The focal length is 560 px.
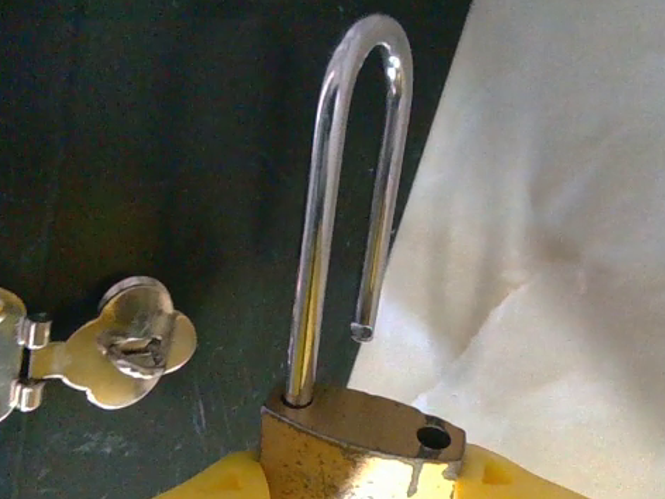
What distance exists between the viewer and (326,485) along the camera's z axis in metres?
0.08

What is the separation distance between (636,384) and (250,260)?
0.233ft

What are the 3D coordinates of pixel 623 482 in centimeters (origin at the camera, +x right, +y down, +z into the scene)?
(4.6, 3.7, 8.4)

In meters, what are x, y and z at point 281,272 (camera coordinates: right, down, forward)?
(-0.010, 0.005, 0.113)

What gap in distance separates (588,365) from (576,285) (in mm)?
13

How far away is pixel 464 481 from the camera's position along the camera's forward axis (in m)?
0.08

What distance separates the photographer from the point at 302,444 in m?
0.08

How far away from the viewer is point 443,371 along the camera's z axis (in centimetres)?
11.3

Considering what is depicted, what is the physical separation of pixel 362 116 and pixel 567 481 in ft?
0.25

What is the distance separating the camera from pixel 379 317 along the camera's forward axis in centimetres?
12.8

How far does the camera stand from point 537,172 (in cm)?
9.9

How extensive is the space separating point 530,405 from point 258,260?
58mm

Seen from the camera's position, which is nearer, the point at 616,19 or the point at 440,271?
the point at 616,19

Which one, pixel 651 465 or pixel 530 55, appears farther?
pixel 530 55

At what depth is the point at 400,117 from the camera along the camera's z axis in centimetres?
10.0

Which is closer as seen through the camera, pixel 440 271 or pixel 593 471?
pixel 593 471

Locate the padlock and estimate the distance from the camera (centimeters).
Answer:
[341, 447], 7.8 centimeters

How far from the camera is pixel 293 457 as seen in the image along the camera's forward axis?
0.266ft
